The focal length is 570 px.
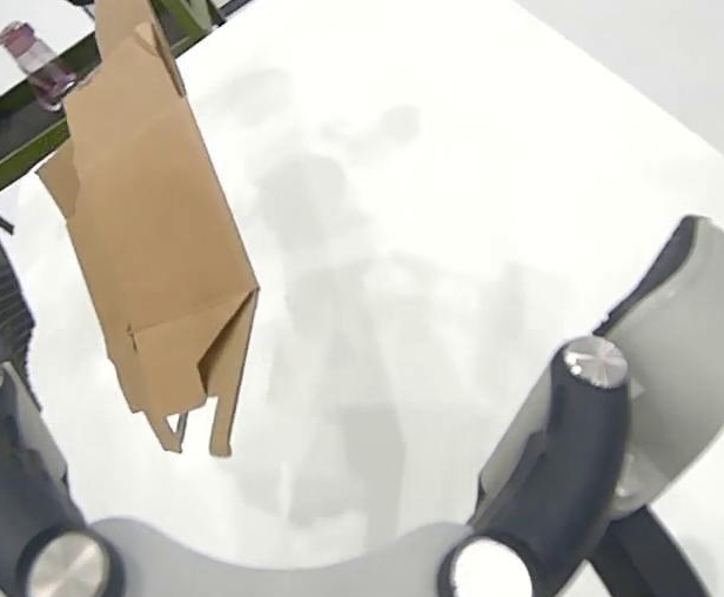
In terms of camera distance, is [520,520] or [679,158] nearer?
[520,520]

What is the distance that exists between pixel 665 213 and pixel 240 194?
336 millimetres

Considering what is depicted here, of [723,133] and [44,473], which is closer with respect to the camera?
[44,473]

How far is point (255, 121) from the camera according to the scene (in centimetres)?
53.4

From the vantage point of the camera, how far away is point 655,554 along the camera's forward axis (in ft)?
0.288

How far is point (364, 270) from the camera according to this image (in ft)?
1.329

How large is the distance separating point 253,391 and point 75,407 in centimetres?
18.2

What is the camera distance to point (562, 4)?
120.6 cm

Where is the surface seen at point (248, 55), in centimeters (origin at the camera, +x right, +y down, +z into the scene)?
(-13.0, -27.7, 59.5)

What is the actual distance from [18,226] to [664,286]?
72.1 cm

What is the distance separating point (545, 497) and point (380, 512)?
0.276 metres

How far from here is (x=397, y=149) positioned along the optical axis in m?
0.438

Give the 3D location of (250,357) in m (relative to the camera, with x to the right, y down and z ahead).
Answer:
(-0.082, 0.042, 0.417)

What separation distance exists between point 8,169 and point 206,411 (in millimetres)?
843

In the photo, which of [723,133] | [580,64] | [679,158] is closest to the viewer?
[679,158]

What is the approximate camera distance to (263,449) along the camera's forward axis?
0.382m

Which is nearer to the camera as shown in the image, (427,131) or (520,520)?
(520,520)

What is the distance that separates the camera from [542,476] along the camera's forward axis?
7.5 cm

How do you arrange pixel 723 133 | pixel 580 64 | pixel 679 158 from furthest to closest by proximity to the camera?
pixel 723 133, pixel 580 64, pixel 679 158

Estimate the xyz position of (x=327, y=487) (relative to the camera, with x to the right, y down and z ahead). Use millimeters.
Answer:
(-22, 109, 352)

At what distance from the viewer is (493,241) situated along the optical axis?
0.370 metres

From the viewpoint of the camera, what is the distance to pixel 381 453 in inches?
13.65

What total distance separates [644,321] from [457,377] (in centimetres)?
26.2
